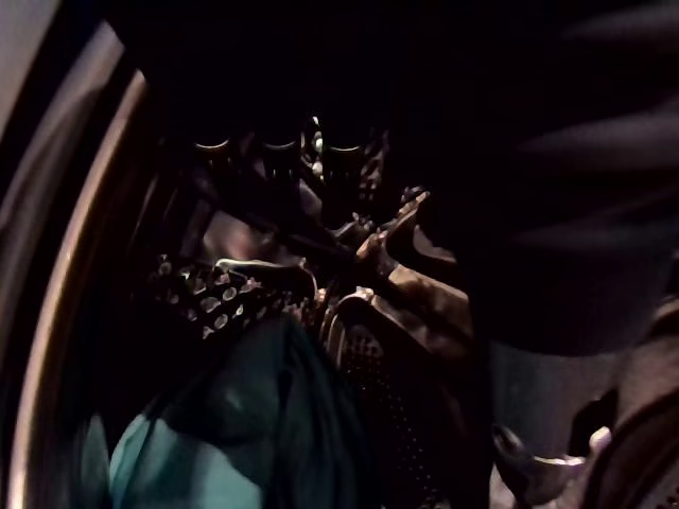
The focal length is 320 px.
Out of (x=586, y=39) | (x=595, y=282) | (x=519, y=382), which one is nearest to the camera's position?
(x=586, y=39)

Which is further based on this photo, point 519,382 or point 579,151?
point 519,382

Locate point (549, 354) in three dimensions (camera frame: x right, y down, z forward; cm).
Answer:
(4.8, 2.1, 7.6)

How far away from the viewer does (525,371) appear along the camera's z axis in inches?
3.27

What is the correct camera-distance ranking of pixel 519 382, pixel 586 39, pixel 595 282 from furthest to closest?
1. pixel 519 382
2. pixel 595 282
3. pixel 586 39

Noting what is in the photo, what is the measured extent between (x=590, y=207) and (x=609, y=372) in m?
0.052

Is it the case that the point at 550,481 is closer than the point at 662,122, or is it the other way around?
the point at 662,122

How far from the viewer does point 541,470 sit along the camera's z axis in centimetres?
9.6

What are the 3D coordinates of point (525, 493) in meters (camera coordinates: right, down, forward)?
(0.058, 0.074, 0.103)

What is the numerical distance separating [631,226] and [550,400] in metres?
0.053

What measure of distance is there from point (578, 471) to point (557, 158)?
0.100 meters

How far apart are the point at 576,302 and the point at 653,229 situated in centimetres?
1.8

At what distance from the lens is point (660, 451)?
0.596 feet

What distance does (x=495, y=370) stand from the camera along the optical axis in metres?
0.089

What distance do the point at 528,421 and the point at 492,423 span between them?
0.034ft

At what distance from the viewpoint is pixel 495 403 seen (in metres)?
0.094

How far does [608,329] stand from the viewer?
2.66 inches

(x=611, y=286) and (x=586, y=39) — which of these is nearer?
(x=586, y=39)

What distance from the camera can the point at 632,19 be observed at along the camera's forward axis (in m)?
0.034

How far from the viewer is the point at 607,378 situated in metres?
0.080

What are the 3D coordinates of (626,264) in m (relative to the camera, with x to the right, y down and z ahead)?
(0.050, 0.000, 0.057)

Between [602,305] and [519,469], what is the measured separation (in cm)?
6.6

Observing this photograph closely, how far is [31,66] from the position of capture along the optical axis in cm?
9.1
